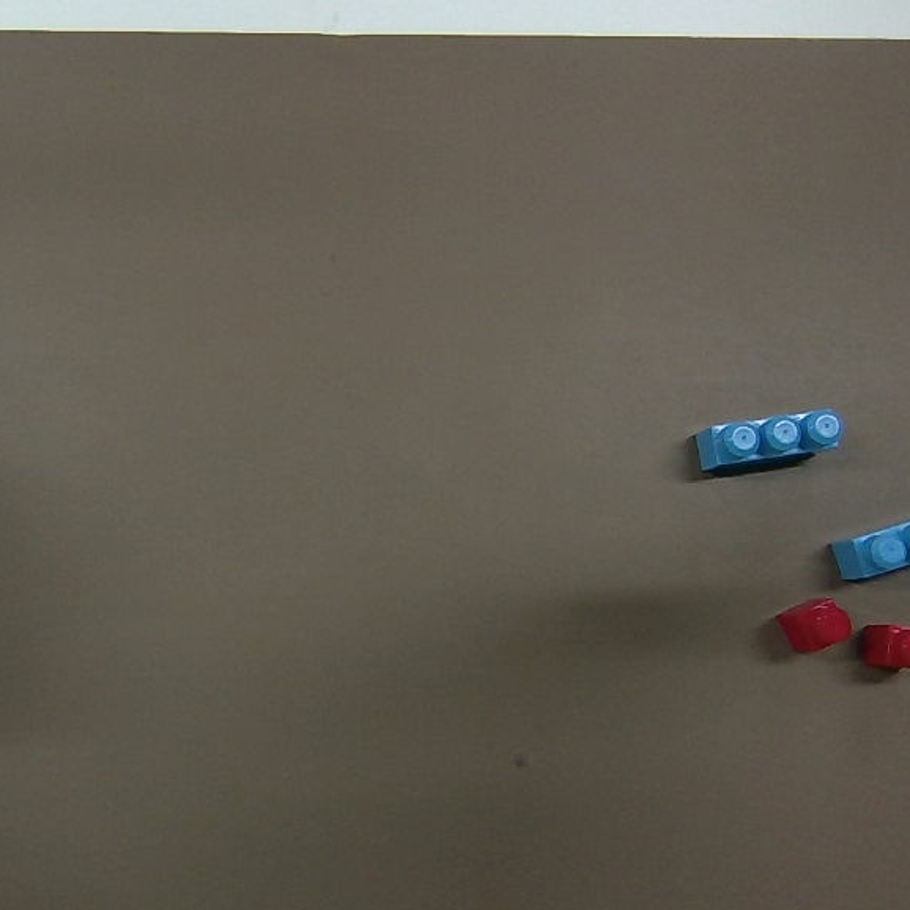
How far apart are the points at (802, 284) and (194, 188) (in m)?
0.502
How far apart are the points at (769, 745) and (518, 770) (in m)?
0.196
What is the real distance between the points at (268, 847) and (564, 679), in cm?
26.3
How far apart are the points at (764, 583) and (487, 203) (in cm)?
37.6
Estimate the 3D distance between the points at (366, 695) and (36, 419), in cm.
34.3
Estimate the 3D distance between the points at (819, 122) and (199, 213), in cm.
51.6
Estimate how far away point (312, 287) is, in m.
0.879
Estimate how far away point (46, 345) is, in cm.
87.7
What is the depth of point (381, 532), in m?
0.850
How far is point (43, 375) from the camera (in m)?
0.874
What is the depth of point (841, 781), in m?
0.837
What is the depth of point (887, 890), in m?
0.818
